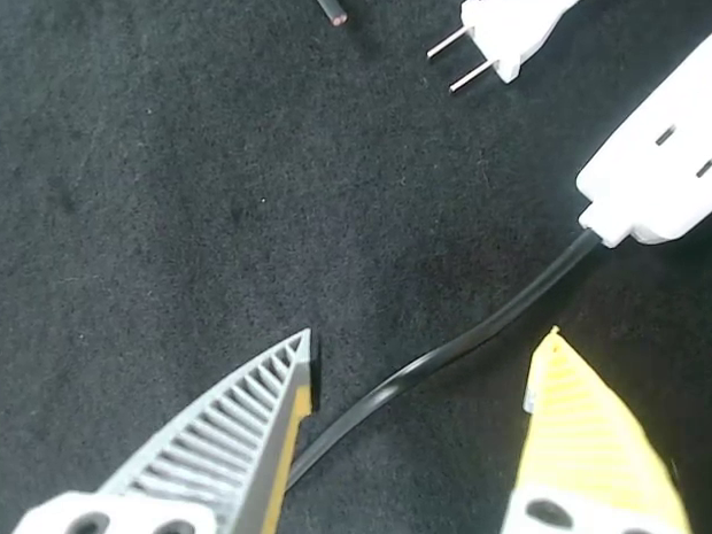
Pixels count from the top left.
### How far is the socket at pixel (659,184) from me, looking through this camera? Give it in m. Format: JSON
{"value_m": 0.128}

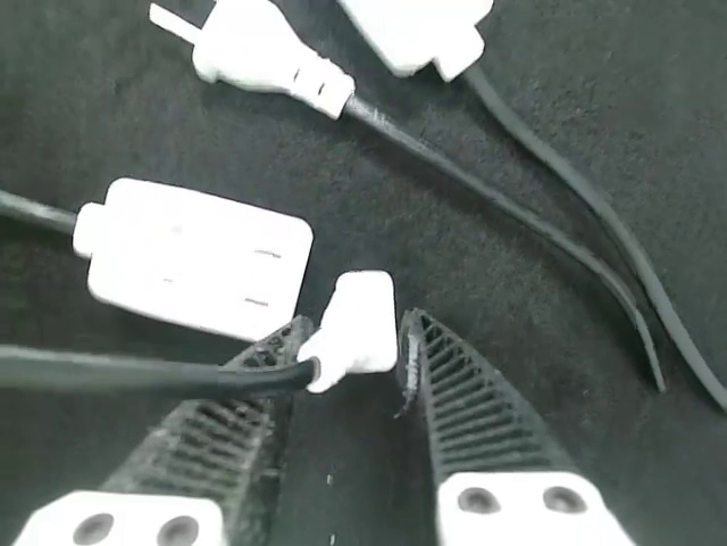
### How far is the white socket block at pixel (192,262) from me, looking through this camera? Give it in m. Format: JSON
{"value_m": 0.123}

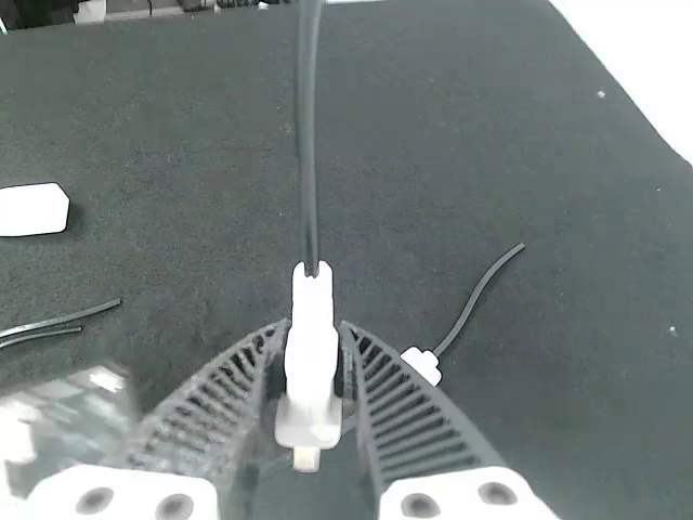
### How far is the spot at pixel (577,65) from me, looking through this camera? Give it in m. Format: JSON
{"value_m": 0.478}

